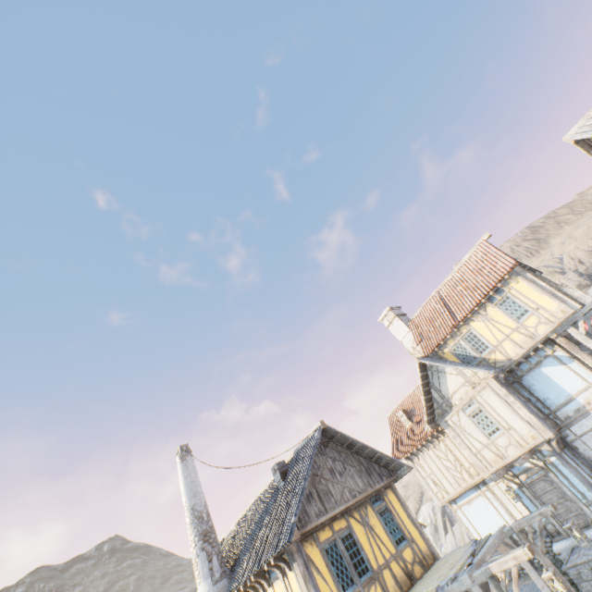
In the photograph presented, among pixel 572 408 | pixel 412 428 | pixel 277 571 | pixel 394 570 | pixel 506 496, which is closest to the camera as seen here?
pixel 277 571

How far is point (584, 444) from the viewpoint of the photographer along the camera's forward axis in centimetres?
1264

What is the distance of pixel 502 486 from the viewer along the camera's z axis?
15.6m

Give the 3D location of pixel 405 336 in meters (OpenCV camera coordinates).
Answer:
(7.60, 2.79, 20.53)

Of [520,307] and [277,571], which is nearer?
[277,571]

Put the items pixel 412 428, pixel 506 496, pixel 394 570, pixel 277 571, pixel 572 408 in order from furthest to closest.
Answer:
pixel 412 428
pixel 506 496
pixel 572 408
pixel 394 570
pixel 277 571

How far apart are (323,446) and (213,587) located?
648 centimetres

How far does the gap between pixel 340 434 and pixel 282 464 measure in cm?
299

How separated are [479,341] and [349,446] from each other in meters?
8.73

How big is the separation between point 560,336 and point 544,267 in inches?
3352

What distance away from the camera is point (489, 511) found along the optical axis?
1605 centimetres

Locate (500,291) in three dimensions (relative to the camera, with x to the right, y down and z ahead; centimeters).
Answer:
(1030, -21, 1488)

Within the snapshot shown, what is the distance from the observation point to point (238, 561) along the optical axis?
39.3 feet

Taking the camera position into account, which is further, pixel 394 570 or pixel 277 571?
pixel 394 570

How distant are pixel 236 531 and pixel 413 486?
73142mm

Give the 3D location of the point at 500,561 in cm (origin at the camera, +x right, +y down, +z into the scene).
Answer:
(520, 673, 752)

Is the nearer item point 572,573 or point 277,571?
point 277,571

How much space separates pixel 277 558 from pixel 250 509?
284 inches

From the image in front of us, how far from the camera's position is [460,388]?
1581 centimetres

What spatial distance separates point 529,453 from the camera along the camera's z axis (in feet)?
42.6

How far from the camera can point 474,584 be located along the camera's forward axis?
26.0 feet

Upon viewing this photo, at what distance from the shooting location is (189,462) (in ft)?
47.9

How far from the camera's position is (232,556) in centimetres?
1330
